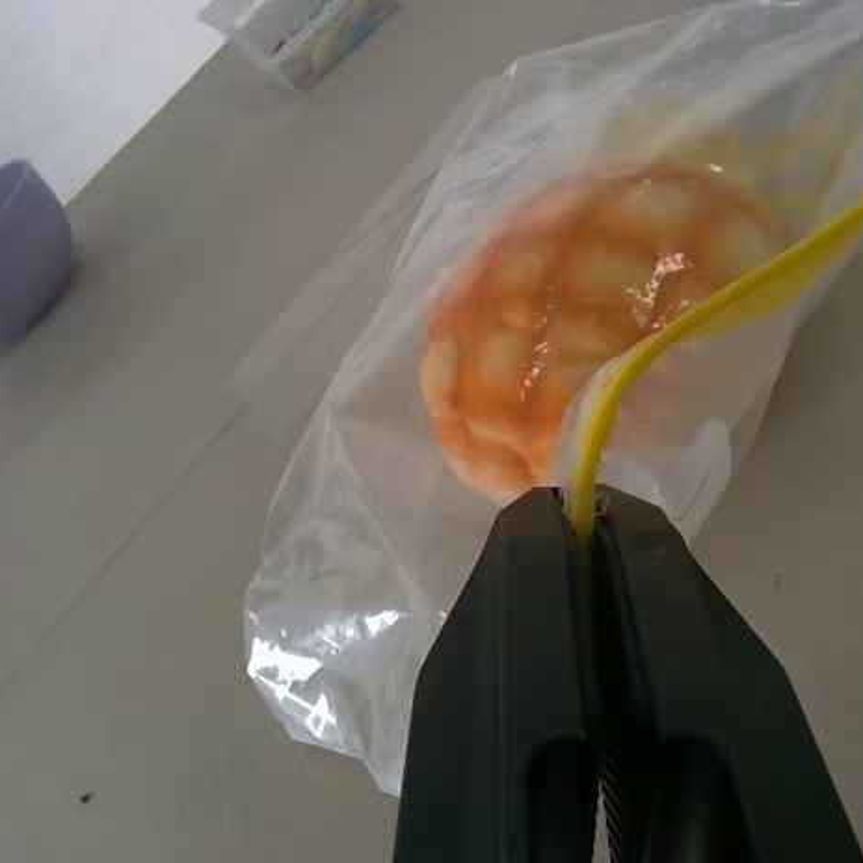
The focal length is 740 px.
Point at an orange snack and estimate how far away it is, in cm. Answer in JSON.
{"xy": [616, 250], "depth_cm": 15.7}
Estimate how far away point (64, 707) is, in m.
0.245
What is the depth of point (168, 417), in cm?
31.9
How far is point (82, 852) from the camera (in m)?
0.202
